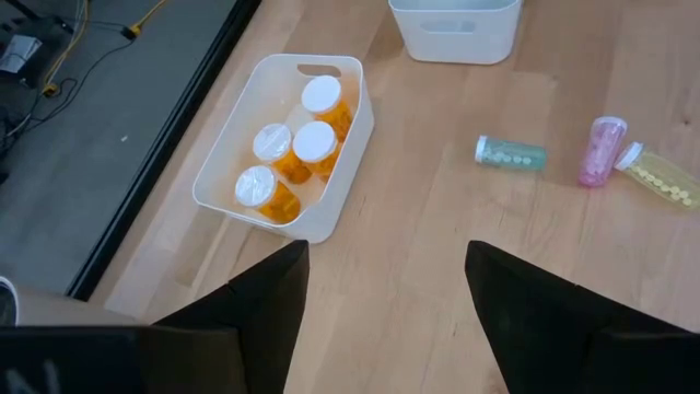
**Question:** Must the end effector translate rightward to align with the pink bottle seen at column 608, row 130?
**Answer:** Yes

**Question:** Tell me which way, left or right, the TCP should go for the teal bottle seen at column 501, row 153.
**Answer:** Right for the teal bottle seen at column 501, row 153.

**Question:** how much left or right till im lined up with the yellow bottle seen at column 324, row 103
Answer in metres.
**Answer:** Something like 0.042 metres left.

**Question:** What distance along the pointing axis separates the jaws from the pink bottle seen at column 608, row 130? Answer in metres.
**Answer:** About 0.231 metres along the axis.

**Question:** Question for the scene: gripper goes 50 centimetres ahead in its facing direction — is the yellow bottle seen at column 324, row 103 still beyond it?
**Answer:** No

